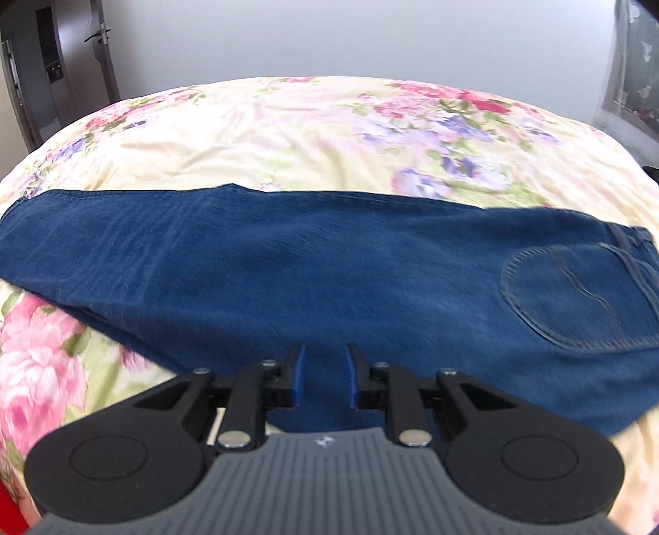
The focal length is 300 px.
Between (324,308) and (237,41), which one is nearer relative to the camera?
(324,308)

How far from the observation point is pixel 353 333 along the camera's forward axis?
20.5 centimetres

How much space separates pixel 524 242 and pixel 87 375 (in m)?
0.410

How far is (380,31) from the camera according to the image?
49.34 inches

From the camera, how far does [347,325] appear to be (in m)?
0.210

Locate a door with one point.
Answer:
(79, 61)

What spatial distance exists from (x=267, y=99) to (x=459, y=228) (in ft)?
1.572

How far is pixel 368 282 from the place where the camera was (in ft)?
0.775

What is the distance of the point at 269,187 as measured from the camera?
1.130 feet

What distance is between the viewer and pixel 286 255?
10.06 inches

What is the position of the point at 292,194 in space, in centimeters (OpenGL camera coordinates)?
(-3.4, 8.3, -30.7)

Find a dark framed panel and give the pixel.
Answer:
(634,70)

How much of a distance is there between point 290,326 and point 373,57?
1728 mm

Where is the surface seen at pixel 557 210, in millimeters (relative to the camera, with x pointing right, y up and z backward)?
(243, 68, -250)

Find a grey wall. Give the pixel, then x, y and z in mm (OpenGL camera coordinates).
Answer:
(329, 37), at (22, 1324, -1336)

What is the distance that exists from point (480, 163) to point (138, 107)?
82.9 cm

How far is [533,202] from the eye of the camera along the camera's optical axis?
0.315 meters

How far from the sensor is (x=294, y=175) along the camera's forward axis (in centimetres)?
35.7

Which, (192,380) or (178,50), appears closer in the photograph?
(192,380)

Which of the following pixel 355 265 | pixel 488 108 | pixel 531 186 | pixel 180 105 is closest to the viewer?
pixel 355 265
